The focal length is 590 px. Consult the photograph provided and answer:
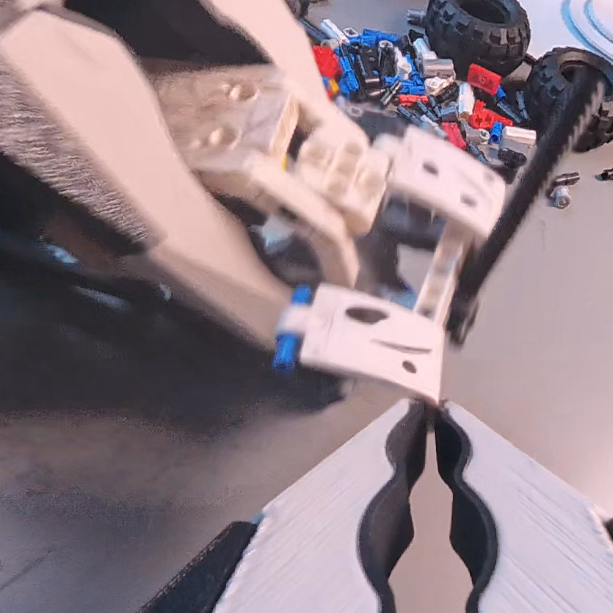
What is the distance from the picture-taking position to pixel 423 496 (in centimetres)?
18.9

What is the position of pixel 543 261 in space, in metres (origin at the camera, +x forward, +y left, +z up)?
(0.267, -0.108, 0.021)

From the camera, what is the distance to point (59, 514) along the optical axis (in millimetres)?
181

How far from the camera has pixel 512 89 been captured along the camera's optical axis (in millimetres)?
344

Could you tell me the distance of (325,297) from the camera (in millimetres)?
149

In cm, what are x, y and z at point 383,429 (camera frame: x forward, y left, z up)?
(11.7, -1.6, -2.4)

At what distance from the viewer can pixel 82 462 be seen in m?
0.193

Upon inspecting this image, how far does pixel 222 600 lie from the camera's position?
7.8 centimetres

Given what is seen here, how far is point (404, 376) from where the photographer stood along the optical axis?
13.4 cm

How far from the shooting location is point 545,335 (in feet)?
0.784

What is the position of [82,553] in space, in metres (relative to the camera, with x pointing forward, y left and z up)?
(0.174, 0.063, -0.071)

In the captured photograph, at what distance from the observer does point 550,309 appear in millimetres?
249
